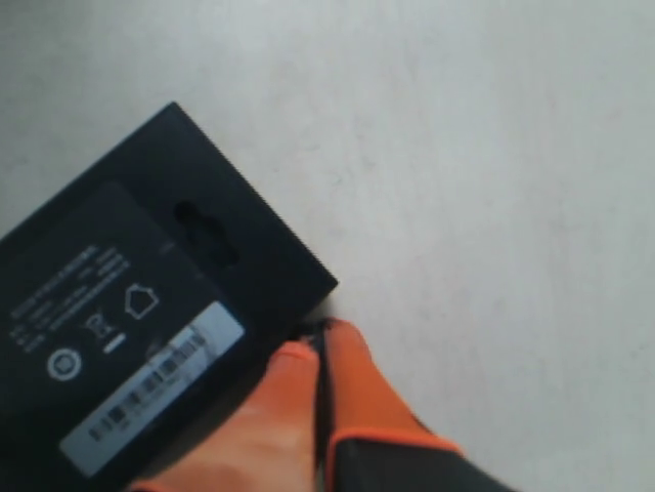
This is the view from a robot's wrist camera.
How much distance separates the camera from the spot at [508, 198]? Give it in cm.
~13.3 centimeters
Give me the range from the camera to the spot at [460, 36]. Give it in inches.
~5.3 inches
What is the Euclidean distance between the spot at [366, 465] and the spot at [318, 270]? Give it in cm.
~4.6 centimeters
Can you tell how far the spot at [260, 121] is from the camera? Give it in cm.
~12.6 centimeters
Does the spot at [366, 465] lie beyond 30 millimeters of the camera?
Yes
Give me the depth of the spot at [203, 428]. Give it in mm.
~120 millimeters
